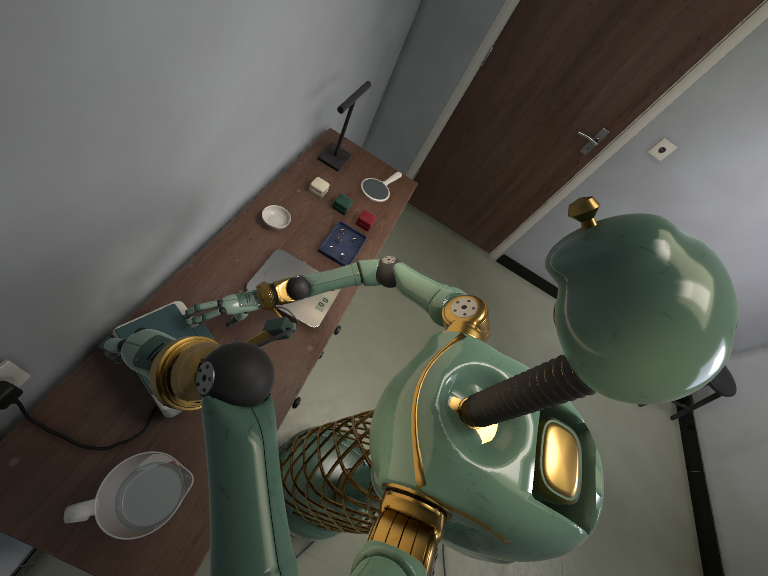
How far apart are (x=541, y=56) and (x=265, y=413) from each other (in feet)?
6.729

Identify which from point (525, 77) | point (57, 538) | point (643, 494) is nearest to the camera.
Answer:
point (57, 538)

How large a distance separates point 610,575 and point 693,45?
98.18 inches

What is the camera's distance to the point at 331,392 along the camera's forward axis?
1699 millimetres

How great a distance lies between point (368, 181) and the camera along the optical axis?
132.6 centimetres

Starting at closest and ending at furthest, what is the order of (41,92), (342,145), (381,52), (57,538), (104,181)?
(41,92), (104,181), (57,538), (342,145), (381,52)

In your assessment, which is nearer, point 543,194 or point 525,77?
point 525,77

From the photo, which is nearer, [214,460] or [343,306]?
[214,460]

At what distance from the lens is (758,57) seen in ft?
4.675

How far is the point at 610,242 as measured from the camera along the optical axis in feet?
0.814

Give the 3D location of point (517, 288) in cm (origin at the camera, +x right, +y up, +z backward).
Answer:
(98.6, -0.4, -259.8)

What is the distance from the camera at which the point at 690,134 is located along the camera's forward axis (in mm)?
1685

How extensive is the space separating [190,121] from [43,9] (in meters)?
0.296

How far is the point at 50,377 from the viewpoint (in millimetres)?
681

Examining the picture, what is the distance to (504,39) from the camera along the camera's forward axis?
1696 mm

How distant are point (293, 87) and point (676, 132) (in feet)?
6.002

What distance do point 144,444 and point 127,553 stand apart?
0.581 ft

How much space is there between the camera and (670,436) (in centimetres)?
243.7

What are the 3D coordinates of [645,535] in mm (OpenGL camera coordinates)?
(1464, -1385, -1969)

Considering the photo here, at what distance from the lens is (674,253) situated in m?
0.237

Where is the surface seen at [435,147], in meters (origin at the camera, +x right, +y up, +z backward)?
(0.324, 0.884, -2.213)

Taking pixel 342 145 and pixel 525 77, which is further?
pixel 525 77

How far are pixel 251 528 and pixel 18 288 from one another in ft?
1.789
